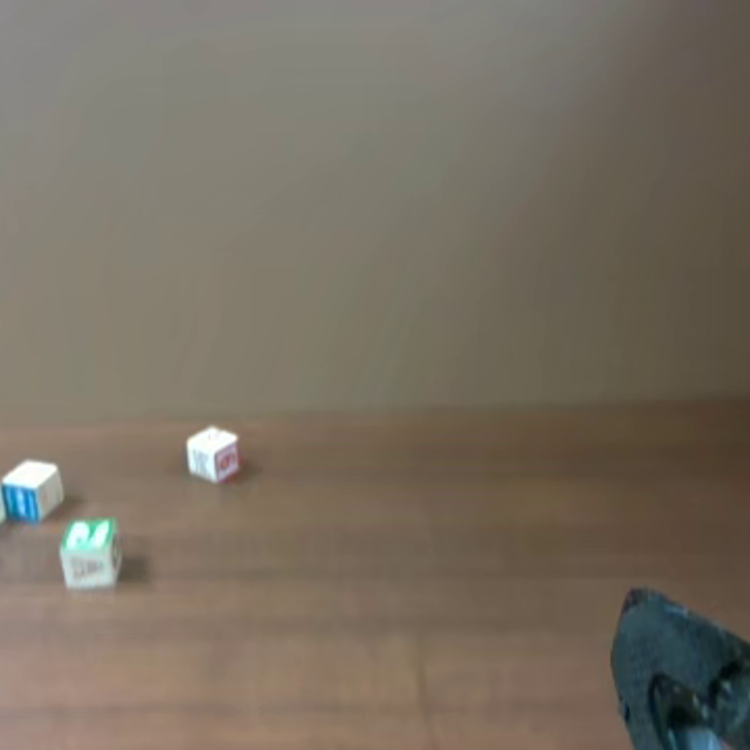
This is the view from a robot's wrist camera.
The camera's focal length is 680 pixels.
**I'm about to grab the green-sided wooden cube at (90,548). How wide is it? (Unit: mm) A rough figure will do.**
35 millimeters

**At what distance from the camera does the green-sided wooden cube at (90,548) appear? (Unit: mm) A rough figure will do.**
411 millimeters

